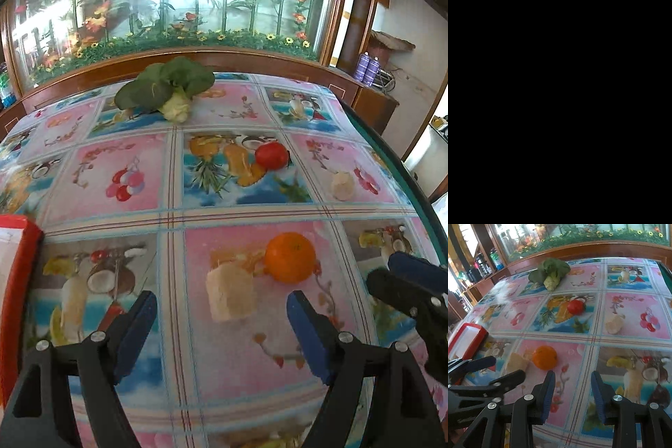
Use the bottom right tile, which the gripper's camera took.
- Width of the orange @ [545, 357] please. (in cm) Number only.
= 3.7
- Is the tomato @ [575, 307]'s width under 5.3 cm?
= Yes.
- Which is more close to camera, the orange @ [545, 357] or the tomato @ [575, 307]?
= orange
